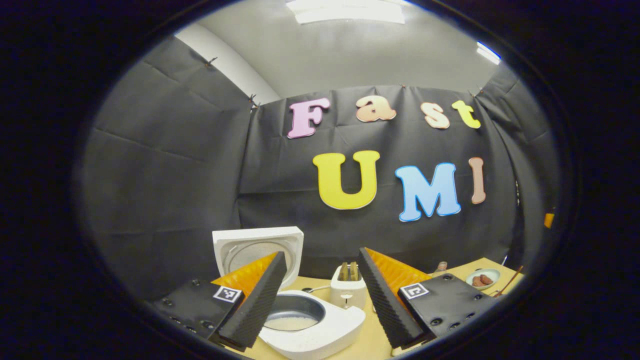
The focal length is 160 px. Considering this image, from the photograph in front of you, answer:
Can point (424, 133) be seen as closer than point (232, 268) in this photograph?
No

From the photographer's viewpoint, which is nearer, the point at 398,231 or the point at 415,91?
the point at 398,231

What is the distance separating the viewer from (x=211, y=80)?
67.0 centimetres

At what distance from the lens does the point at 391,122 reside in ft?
2.77

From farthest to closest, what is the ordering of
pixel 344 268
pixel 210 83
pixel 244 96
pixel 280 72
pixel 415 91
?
1. pixel 280 72
2. pixel 244 96
3. pixel 415 91
4. pixel 210 83
5. pixel 344 268

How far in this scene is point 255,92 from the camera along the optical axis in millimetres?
2165

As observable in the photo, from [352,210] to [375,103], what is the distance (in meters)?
0.81

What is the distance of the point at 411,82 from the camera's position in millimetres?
1908

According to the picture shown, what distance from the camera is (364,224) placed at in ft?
2.47

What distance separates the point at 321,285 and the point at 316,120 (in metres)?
1.16

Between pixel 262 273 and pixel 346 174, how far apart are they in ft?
2.54

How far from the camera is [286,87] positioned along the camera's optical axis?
260.8cm

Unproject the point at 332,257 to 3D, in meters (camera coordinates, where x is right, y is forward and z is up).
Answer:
(0.060, 0.753, -0.450)

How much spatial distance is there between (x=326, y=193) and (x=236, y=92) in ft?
3.80

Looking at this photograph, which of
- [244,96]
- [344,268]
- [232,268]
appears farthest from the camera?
[244,96]

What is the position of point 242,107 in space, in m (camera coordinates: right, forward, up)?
(-0.655, 1.081, 0.706)

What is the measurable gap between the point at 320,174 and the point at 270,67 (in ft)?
8.84

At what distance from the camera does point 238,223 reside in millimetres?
954

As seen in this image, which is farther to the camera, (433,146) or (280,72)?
(280,72)

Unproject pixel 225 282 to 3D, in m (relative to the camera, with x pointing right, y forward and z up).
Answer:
(-0.067, 0.075, -0.079)

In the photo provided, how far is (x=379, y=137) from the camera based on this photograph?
0.84 meters

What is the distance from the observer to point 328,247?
778 millimetres

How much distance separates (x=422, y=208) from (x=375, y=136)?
0.52m
